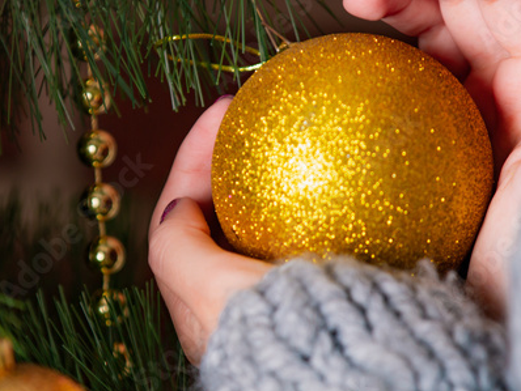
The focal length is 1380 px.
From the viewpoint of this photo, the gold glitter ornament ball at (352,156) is 391 mm away.
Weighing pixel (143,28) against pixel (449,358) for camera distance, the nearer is pixel (449,358).
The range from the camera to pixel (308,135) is 394 mm.
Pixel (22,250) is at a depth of 539 mm.
